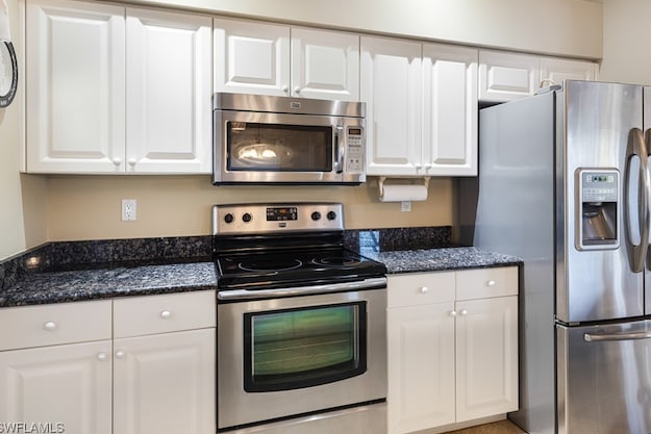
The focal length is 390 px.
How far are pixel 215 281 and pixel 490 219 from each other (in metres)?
1.63

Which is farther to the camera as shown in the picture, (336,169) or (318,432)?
(336,169)

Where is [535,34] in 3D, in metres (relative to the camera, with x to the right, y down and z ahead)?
(1.31, -1.13, 2.45)

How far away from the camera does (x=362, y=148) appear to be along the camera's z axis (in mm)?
2152

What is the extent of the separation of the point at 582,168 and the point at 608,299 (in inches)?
25.7

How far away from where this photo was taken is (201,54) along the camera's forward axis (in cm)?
192

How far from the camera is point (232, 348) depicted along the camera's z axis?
5.42 ft

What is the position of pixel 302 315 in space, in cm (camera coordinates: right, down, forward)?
(-10, 44, 176)

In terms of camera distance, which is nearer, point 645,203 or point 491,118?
point 645,203

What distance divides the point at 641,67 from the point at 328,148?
2.02 metres

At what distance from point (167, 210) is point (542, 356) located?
213 centimetres

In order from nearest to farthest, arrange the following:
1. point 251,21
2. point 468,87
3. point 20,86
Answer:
1. point 20,86
2. point 251,21
3. point 468,87

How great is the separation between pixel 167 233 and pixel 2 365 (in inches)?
37.1

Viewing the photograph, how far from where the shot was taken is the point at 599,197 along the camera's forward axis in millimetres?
1863

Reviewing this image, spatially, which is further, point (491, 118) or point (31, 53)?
point (491, 118)

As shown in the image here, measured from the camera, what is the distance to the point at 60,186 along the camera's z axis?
6.63 ft

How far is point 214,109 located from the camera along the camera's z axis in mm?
1930

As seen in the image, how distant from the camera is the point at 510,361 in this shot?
2.12 m

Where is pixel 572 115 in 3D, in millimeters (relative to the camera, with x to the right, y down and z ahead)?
(1146, -474, 1827)

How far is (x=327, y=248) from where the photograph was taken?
2363 mm

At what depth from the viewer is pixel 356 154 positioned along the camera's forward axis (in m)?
2.14

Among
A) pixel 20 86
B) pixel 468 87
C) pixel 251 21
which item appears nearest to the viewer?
pixel 20 86

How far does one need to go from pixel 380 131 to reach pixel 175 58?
1.12m
